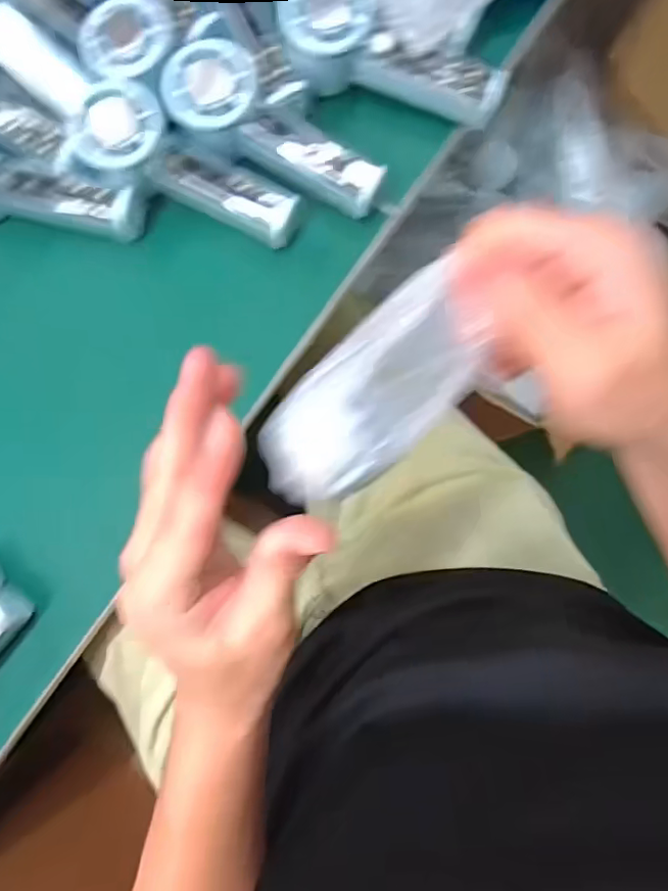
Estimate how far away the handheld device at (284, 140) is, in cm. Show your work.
Edge pixels: (171, 55), (366, 217)
Physical span ≈ 17.3 cm
Apparent span = √((366 - 171)² + (217 - 55)²) = 254 px
Focal length ≈ 590 px
Distance = focal length · physical span / apparent span = 590 · 17.3 / 254 = 40.2 cm
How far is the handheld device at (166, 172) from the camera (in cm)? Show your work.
Edge pixels: (69, 125), (299, 215)
Physical span ≈ 17.2 cm
Apparent span = √((299 - 69)² + (215 - 125)²) = 247 px
Distance = focal length · physical span / apparent span = 590 · 17.2 / 247 = 41.1 cm
